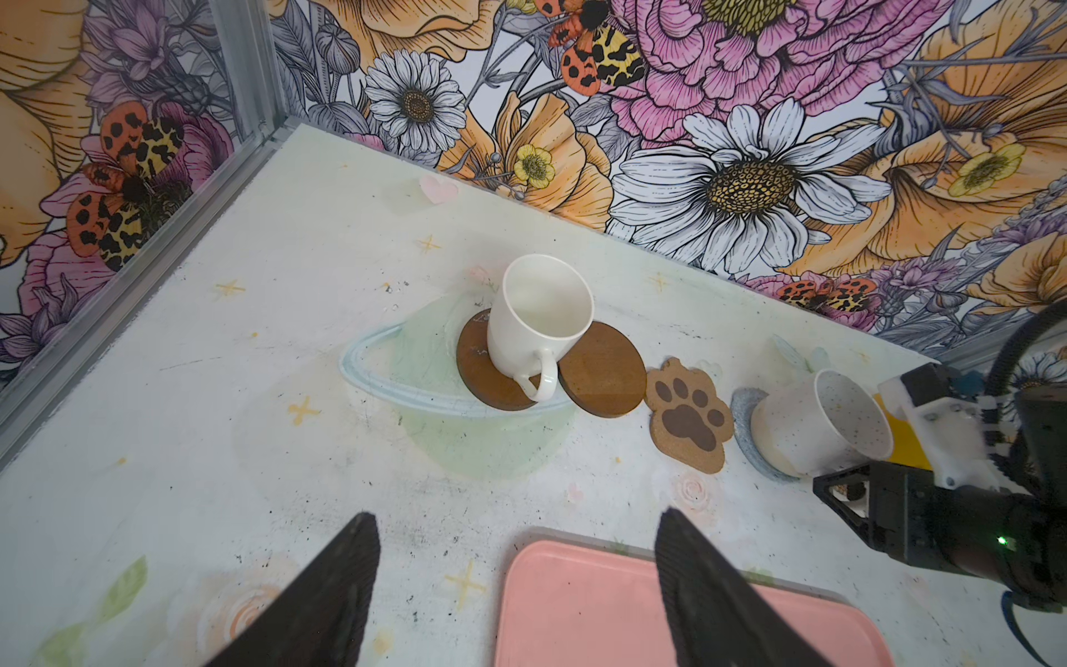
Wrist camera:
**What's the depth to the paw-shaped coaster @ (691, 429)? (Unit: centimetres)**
42.1

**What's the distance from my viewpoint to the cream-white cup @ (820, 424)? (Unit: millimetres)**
363

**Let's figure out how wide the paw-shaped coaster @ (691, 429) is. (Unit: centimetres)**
11.3

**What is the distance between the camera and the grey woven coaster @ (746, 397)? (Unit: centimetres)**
47.5

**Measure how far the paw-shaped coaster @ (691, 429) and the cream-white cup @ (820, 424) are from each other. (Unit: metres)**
0.117

